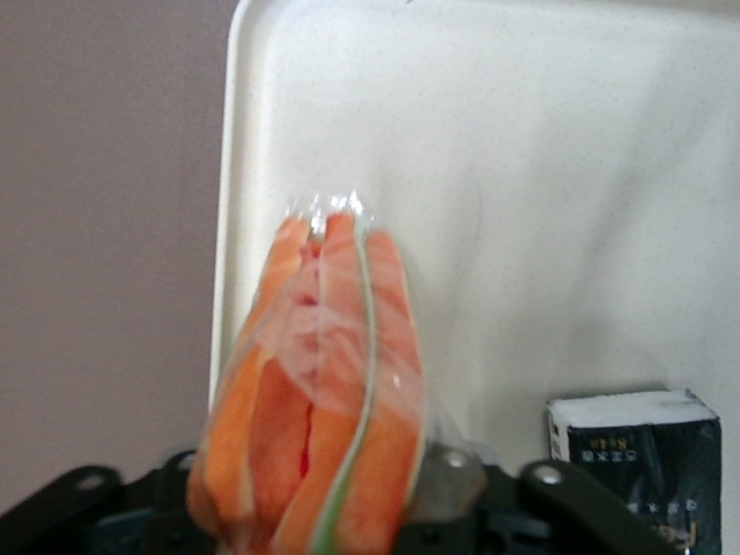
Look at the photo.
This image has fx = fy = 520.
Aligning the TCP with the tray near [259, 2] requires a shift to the left.
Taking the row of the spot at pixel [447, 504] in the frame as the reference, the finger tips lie above it.
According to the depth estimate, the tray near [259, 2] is 0.177 m from the camera.
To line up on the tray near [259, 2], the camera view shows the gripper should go up.
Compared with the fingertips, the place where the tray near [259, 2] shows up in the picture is higher.
